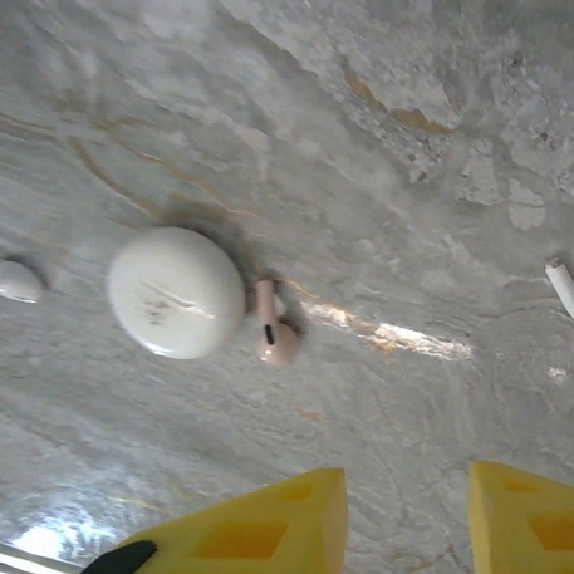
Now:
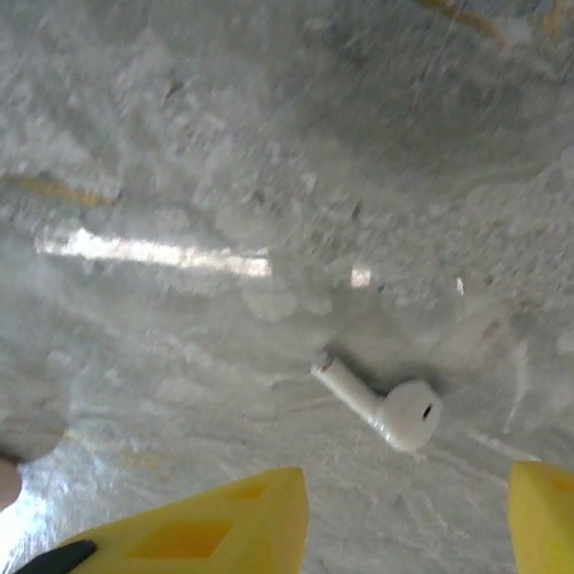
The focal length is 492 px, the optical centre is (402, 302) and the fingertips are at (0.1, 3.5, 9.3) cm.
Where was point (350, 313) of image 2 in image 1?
out of view
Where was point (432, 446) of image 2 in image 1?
out of view
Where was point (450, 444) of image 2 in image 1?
out of view
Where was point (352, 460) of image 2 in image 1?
[545, 364]
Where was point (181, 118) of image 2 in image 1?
[512, 81]
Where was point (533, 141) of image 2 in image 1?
out of view
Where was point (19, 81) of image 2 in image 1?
[427, 53]
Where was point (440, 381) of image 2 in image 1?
out of view
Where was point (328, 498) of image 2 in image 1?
[515, 401]
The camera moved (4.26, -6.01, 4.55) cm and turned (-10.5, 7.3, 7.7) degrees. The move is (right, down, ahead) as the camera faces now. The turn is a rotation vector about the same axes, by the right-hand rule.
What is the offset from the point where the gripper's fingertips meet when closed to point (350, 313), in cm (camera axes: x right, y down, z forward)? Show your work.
Same point in image 1: out of view, so can't triangulate
Estimated depth ~ 10.8 cm
Right of the camera = (x - centre x) * depth / focal length = (350 - 402) * 10.8 / 492 = -1.1 cm
Down from the camera = (y - centre y) * depth / focal length = (313 - 302) * 10.8 / 492 = 0.2 cm
From the fingertips = (right, down, depth) - fingertips = (-1.1, 0.2, 10.8) - (0.1, 3.5, 9.3) = (-1.2, -3.3, 1.5) cm
Would closing now pinch that exact spot? no
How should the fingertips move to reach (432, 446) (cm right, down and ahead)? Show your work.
Same point in image 1: out of view, so can't triangulate
Estimated depth ~ 13.3 cm
Right of the camera = (x - centre x) * depth / focal length = (432 - 402) * 13.3 / 492 = 0.8 cm
Down from the camera = (y - centre y) * depth / focal length = (446 - 302) * 13.3 / 492 = 3.9 cm
From the fingertips = (right, down, depth) - fingertips = (0.8, 3.9, 13.3) - (0.1, 3.5, 9.3) = (0.7, 0.4, 4.0) cm
Would closing now pinch that exact spot? no
